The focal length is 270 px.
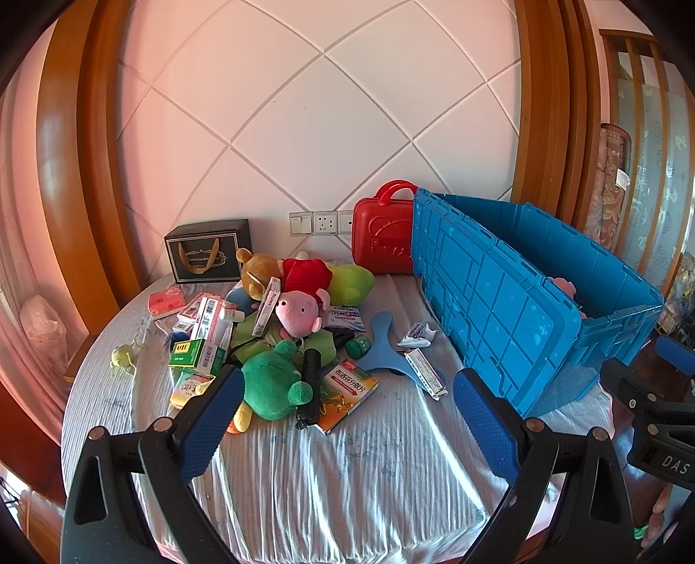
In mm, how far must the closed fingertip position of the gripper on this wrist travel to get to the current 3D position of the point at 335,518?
312

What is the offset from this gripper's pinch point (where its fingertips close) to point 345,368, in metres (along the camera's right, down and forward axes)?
(-0.001, 0.107, 0.356)

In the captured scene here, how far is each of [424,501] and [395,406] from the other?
7.33 inches

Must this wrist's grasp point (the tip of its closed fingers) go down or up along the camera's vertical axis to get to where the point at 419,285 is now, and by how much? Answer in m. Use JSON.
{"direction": "up", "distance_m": 0.056}

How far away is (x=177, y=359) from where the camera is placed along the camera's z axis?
416mm

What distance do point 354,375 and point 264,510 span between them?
0.287 metres

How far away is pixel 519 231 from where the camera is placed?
2.270 feet

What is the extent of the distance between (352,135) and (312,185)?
203mm

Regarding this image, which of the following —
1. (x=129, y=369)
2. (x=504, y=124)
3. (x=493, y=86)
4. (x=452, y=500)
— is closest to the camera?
(x=452, y=500)

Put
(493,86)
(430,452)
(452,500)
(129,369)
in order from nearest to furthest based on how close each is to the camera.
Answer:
(452,500) → (430,452) → (129,369) → (493,86)

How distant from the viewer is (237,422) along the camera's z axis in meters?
0.357

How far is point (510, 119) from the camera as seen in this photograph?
27.48 inches

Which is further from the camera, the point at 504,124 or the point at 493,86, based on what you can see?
the point at 504,124

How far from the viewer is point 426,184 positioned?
829 millimetres

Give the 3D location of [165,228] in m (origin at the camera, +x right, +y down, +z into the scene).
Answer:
(-0.639, -0.229, 0.770)

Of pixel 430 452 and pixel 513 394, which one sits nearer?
pixel 513 394

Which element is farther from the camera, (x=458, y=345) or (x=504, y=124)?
(x=504, y=124)

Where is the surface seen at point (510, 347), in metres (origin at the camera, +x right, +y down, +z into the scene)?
(0.219, 0.072, 0.301)

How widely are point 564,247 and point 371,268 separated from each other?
0.575 meters

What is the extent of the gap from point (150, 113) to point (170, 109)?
3.31 inches

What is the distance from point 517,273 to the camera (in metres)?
0.290

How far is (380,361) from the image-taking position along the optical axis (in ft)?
1.691

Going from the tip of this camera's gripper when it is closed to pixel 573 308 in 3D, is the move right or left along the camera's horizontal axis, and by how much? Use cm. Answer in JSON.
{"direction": "right", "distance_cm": 23.1}

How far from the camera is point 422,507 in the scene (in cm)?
27.8

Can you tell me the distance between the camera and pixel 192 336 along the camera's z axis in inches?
20.30

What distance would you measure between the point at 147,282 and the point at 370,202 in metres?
0.877

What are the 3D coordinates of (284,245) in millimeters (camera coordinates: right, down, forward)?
(-207, -161, 878)
